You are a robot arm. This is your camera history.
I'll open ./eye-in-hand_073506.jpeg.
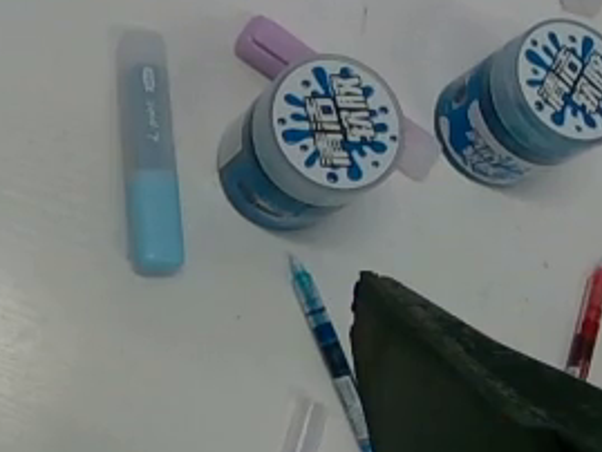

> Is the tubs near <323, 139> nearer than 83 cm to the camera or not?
Yep.
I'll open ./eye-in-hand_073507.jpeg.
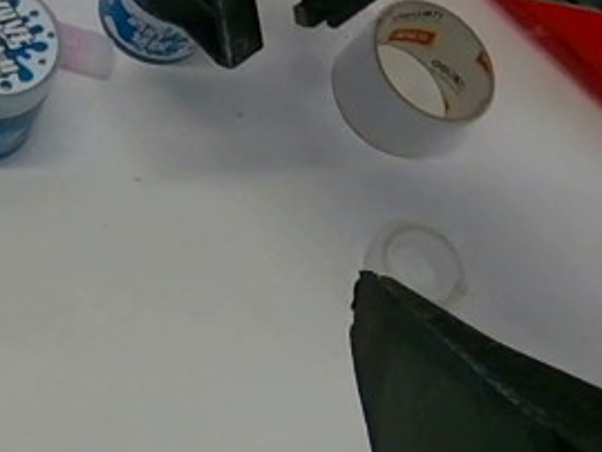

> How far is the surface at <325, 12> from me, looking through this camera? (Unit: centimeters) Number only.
36.2
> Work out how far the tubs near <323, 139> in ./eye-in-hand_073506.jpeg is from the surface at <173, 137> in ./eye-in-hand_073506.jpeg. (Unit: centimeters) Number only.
8.1
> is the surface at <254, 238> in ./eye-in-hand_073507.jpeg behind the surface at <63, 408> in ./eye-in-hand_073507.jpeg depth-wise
Yep.
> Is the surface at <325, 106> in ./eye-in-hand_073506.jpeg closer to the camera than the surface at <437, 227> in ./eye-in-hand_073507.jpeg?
Yep.
